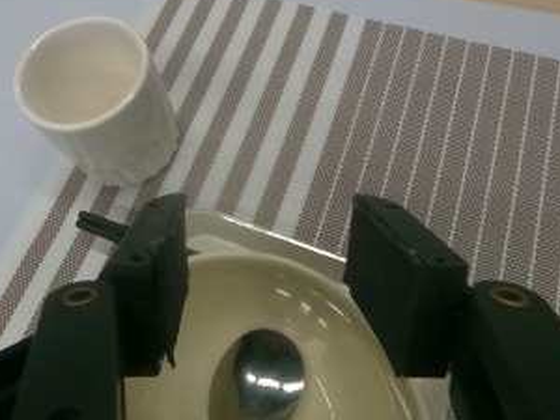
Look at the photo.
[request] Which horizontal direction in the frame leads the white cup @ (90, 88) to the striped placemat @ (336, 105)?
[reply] right
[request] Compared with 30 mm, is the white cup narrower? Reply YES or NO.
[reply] NO.
